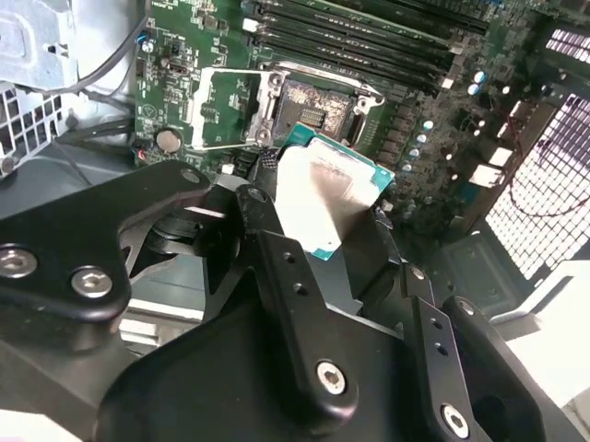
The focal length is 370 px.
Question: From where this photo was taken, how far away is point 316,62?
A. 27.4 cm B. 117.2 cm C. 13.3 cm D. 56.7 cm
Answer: A

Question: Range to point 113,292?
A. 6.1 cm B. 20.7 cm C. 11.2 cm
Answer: A

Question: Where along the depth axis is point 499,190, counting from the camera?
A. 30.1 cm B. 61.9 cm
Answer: A

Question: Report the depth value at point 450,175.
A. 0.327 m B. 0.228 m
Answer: A

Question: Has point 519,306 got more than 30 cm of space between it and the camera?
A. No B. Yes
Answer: A

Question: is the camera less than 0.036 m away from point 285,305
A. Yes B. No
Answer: B

